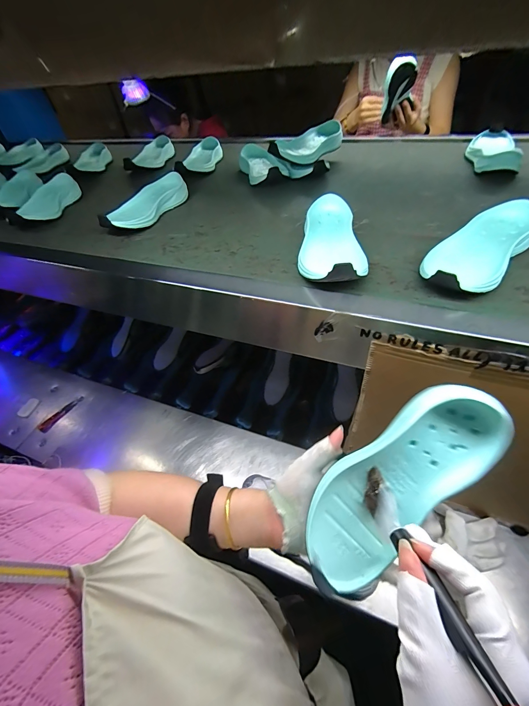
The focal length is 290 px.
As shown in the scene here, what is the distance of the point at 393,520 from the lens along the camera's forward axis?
24.9 centimetres

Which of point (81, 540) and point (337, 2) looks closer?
point (337, 2)

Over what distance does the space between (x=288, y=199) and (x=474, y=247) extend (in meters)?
0.371

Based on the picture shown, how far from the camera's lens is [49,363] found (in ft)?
3.207

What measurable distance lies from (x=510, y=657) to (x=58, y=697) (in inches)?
9.65

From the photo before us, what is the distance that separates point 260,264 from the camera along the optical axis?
0.445 meters

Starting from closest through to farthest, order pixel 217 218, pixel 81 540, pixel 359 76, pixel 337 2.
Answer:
pixel 337 2, pixel 81 540, pixel 217 218, pixel 359 76

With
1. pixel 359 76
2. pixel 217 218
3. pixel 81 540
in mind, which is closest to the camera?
pixel 81 540

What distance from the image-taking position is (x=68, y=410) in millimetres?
791

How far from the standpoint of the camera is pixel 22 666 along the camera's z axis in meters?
0.139

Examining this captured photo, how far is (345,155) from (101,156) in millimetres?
717

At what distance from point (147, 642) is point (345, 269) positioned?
35.9cm

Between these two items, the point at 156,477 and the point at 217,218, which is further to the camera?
the point at 217,218

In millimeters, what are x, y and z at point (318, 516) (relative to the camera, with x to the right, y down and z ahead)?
(53, 161, 287)

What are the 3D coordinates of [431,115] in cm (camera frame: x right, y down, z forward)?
(58.3, -82.8, 102.0)

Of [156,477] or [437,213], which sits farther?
[437,213]

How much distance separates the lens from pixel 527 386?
316 millimetres

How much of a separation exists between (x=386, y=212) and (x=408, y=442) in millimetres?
416

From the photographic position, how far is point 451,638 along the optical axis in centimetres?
18.4

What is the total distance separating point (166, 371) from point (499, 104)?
181.3cm

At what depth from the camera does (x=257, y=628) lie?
253 mm

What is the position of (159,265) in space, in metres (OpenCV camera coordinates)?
(-0.165, -0.137, 0.460)

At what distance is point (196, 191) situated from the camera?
0.687m
